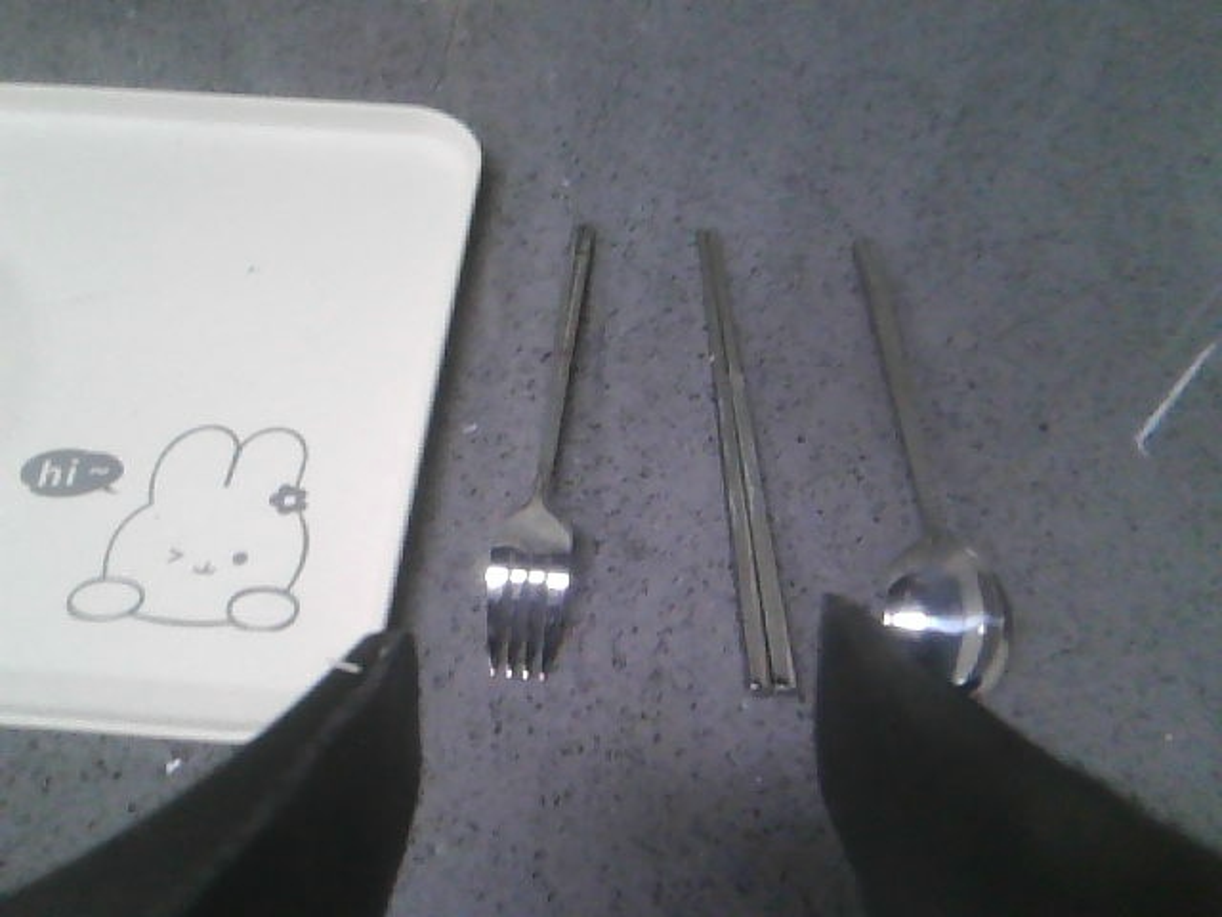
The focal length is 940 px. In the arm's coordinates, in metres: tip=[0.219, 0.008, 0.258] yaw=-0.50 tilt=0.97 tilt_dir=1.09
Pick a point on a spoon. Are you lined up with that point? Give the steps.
Spoon: pixel (948, 610)
Where the gripper would land if it went straight down: (644, 905)
Error right in the image: about 0.093 m
Error up in the image: about 0.079 m
Image right, in the arm's axes = (cos(yaw), sin(yaw)) = (cos(-0.50), sin(-0.50)) = (0.878, -0.479)
Image up, in the arm's axes = (-sin(yaw), cos(yaw)) = (0.479, 0.878)
Move = error right * image right + error up * image up = 0.093 * (0.878, -0.479) + 0.079 * (0.479, 0.878) = (0.119, 0.025) m
Goal = tip + move = (0.219, 0.008) + (0.119, 0.025) = (0.338, 0.033) m
Length of the move = sqrt(0.119^2 + 0.025^2) = 0.122 m
Lined up (within 0.02 m)? 0.122 >= 0.02, so no
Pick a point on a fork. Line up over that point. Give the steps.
Fork: pixel (527, 577)
Where the gripper would land if it went straight down: (644, 905)
Error right in the image: about -0.032 m
Error up in the image: about 0.088 m
Image right, in the arm's axes = (cos(yaw), sin(yaw)) = (cos(-0.50), sin(-0.50)) = (0.878, -0.479)
Image up, in the arm's axes = (-sin(yaw), cos(yaw)) = (0.479, 0.878)
Move = error right * image right + error up * image up = -0.032 * (0.878, -0.479) + 0.088 * (0.479, 0.878) = (0.014, 0.093) m
Goal = tip + move = (0.219, 0.008) + (0.014, 0.093) = (0.233, 0.101) m
Length of the move = sqrt(0.014^2 + 0.093^2) = 0.094 m
Lined up before moving (within 0.02 m)? 0.094 >= 0.02, so no
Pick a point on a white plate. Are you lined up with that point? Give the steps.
White plate: pixel (231, 268)
Where the gripper would land if it went straight down: (644, 905)
Error right in the image: about -0.149 m
Error up in the image: about 0.217 m
Image right, in the arm's axes = (cos(yaw), sin(yaw)) = (cos(-0.50), sin(-0.50)) = (0.878, -0.479)
Image up, in the arm's axes = (-sin(yaw), cos(yaw)) = (0.479, 0.878)
Move = error right * image right + error up * image up = -0.149 * (0.878, -0.479) + 0.217 * (0.479, 0.878) = (-0.027, 0.262) m
Goal = tip + move = (0.219, 0.008) + (-0.027, 0.262) = (0.192, 0.270) m
Length of the move = sqrt((-0.027)^2 + 0.262^2) = 0.263 m
Lined up (within 0.02 m)? 0.263 >= 0.02, so no
